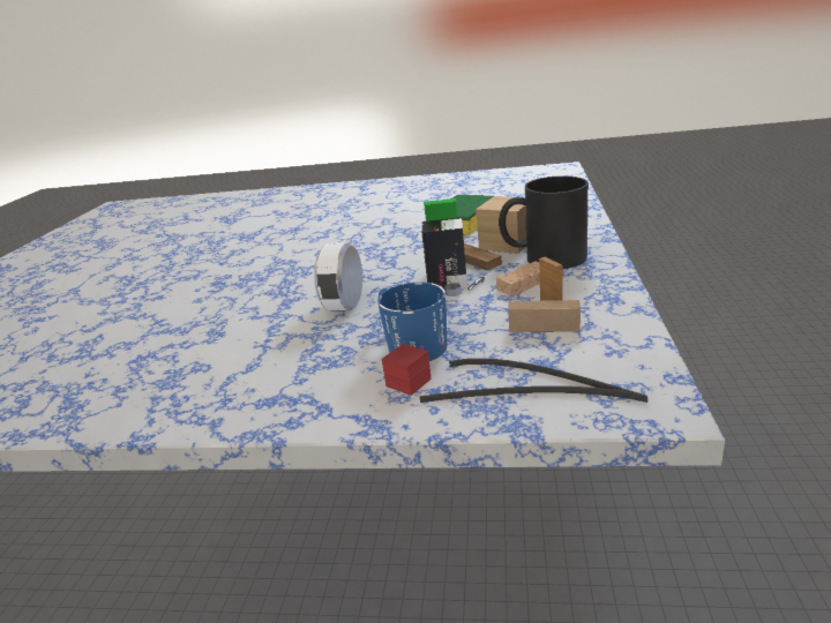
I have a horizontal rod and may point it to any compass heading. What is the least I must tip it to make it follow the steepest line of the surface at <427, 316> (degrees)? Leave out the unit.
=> 88
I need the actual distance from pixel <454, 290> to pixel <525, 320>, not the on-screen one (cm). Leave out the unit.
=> 13.2
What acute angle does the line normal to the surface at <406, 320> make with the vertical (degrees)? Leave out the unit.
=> 88
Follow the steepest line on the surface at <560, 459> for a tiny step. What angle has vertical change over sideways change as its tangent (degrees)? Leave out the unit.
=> 90
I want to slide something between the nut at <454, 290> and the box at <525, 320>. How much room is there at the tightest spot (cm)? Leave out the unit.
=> 10.4
